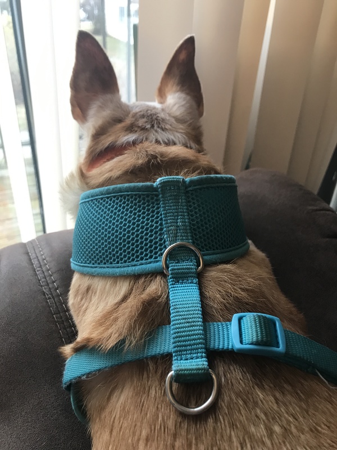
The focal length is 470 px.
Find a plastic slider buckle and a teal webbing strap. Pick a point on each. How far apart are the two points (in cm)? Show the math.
Plastic slider buckle: at (257, 347), depth ≈ 24.6 cm
Teal webbing strap: at (182, 286), depth ≈ 26.4 cm
Offset in the image plane ≈ 4.8 cm
Depth offset = 26.4 - 24.6 = 1.8 cm
Total distance = sqrt(offset in the image plane^2 + depth offset^2) = sqrt(4.8^2 + 1.8^2) = 5.1 cm
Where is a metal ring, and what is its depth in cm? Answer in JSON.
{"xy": [185, 408], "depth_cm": 24.0}
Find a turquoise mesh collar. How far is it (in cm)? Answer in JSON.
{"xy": [140, 225], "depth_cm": 27.5}
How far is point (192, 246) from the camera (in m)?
0.270
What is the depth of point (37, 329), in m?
0.332
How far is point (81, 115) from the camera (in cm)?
38.2
